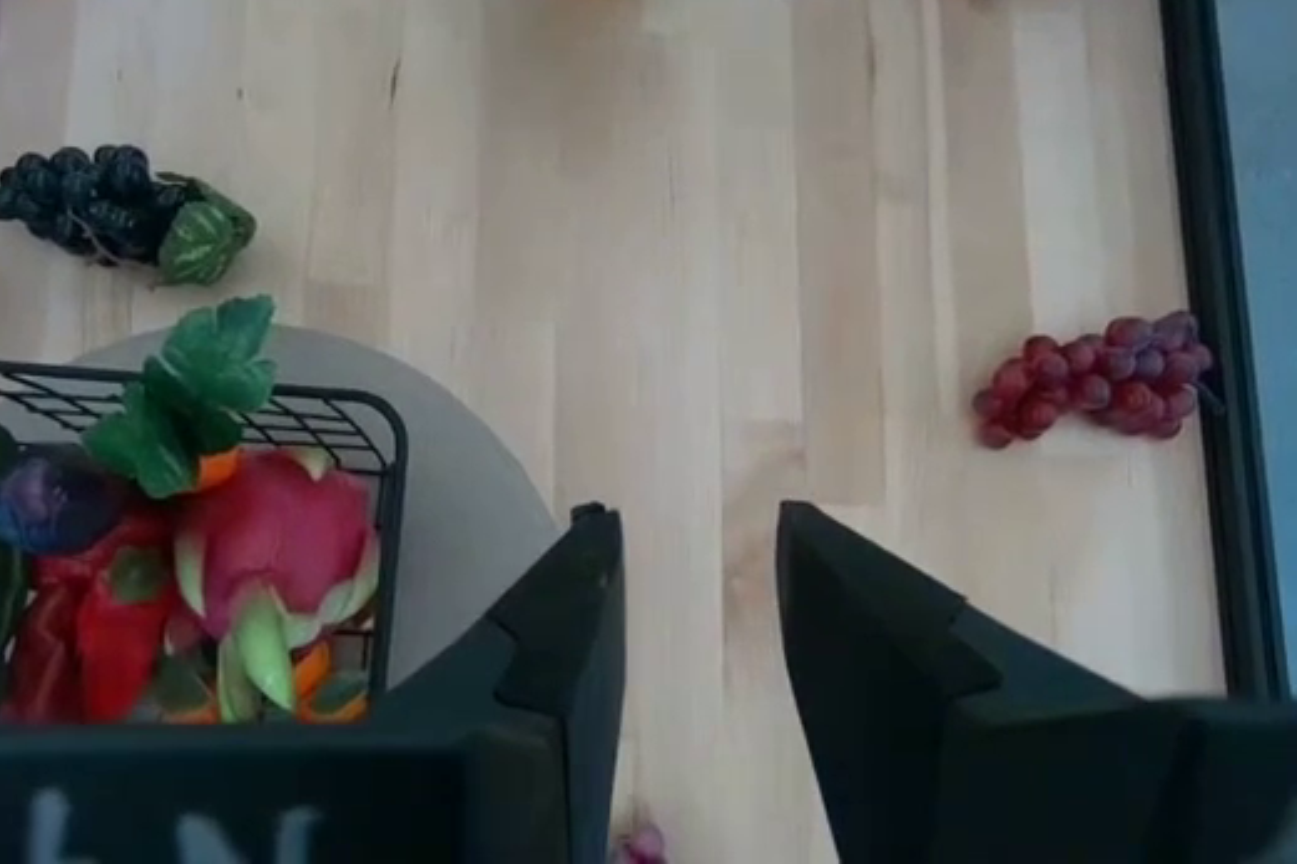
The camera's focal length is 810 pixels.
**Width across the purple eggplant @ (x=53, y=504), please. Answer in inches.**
Close to 1.5in.

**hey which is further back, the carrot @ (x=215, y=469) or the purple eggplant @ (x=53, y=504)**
That's the carrot.

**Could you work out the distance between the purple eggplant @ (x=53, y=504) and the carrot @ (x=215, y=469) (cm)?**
They're about 5.9cm apart.

